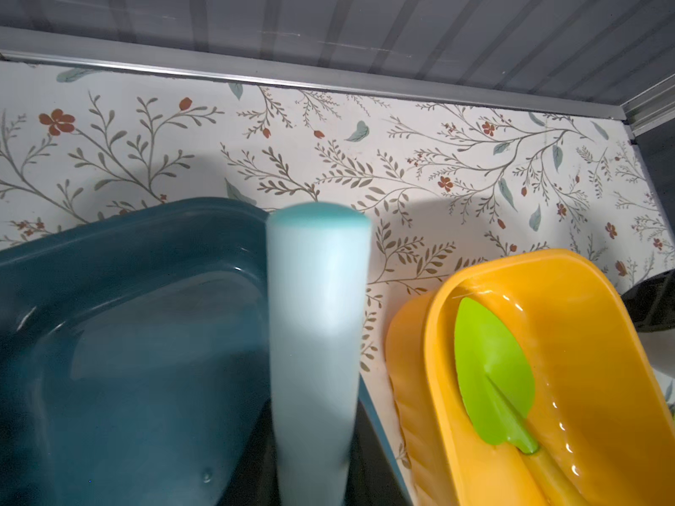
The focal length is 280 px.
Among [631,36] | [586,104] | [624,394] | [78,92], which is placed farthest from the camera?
[586,104]

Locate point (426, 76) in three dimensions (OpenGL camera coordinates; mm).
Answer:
(95, 182, -322)

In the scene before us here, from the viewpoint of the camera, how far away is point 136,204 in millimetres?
171

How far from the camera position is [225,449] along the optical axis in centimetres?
15.7

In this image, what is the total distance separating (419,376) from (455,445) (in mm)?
97

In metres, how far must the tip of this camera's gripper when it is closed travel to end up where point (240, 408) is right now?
0.09

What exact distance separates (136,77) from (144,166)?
2.61 inches

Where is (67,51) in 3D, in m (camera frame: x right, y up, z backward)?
(-0.202, 0.141, -0.192)

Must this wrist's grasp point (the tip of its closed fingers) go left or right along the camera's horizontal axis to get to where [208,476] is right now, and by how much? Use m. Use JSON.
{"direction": "left", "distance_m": 0.063}

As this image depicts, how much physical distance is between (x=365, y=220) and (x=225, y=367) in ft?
0.48

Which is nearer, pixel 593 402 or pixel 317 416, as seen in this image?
pixel 317 416

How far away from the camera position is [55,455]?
0.13 m

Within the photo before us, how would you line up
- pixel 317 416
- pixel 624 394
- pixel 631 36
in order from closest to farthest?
1. pixel 317 416
2. pixel 624 394
3. pixel 631 36

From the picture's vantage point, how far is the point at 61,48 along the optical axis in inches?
7.53

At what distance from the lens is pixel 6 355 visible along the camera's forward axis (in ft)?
0.40

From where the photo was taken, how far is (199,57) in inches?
9.06

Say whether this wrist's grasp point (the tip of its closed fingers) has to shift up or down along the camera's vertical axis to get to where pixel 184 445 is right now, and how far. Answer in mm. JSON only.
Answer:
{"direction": "down", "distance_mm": 50}

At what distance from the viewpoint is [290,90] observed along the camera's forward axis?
0.768ft

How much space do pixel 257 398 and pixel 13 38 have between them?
0.961ft

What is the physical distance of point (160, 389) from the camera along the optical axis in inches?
5.97

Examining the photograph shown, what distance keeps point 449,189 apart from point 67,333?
0.30 meters

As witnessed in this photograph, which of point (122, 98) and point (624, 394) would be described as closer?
point (122, 98)

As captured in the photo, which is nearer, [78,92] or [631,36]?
[78,92]

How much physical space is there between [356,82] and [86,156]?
9.31 inches

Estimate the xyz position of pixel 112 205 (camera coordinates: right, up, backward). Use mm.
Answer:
(-143, 28, -167)

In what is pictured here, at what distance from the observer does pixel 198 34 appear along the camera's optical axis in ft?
0.74

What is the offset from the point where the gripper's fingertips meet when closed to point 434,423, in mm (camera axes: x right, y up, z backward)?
(56, -28, -50)
